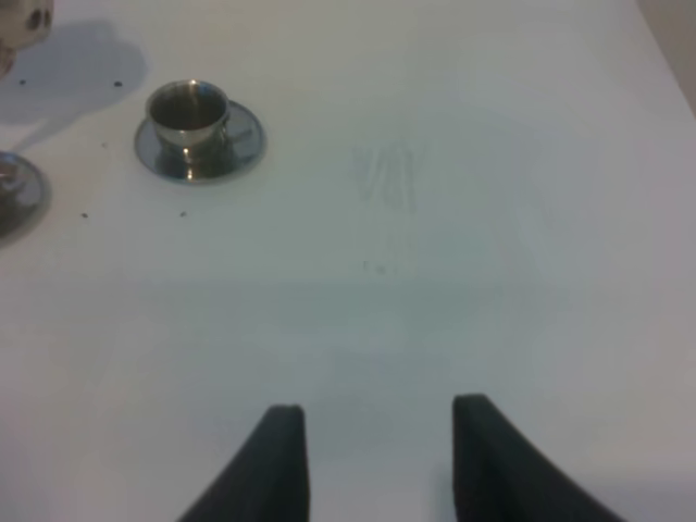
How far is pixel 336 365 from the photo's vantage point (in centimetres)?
40.4

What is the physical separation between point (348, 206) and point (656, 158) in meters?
0.255

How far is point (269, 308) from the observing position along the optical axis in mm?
429

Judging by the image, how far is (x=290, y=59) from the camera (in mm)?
595

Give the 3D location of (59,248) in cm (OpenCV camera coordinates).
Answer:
(-19.7, -0.9, 45.1)

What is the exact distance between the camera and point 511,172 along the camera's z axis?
517 mm

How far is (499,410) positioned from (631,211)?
0.674ft

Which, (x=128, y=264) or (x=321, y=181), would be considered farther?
(x=321, y=181)

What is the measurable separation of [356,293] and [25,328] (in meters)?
0.206

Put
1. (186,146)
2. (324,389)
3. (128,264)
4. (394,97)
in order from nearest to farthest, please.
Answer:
(324,389) → (128,264) → (186,146) → (394,97)

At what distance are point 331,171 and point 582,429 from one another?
0.256 metres

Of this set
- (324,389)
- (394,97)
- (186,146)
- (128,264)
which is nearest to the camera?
(324,389)

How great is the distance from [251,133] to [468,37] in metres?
0.242

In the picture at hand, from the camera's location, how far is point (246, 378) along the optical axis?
39.6 cm

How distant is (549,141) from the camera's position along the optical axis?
54.2 centimetres

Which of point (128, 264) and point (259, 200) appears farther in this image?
point (259, 200)

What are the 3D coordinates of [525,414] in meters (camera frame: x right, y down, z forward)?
(0.102, 0.089, 0.389)

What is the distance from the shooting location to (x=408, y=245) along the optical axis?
0.467 metres

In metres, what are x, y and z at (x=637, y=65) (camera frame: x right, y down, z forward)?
(0.264, -0.180, 0.615)

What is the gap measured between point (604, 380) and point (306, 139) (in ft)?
0.929

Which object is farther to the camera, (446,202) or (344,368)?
(446,202)

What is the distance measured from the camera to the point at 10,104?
537 millimetres

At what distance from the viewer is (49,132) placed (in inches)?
20.51
